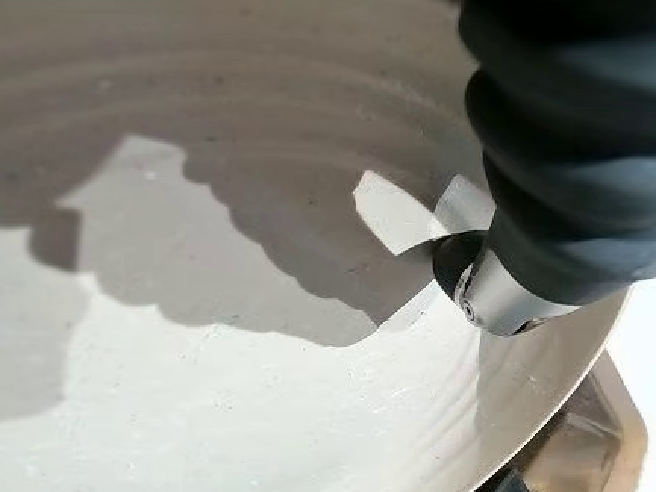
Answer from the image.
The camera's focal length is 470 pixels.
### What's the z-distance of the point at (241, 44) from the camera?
8.9 cm

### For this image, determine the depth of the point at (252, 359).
13.2 cm

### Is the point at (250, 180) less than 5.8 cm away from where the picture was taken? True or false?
false

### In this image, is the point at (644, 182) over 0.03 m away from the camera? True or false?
true

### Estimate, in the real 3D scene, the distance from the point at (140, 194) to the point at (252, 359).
5.1 cm

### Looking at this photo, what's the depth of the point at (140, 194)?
10.9 cm

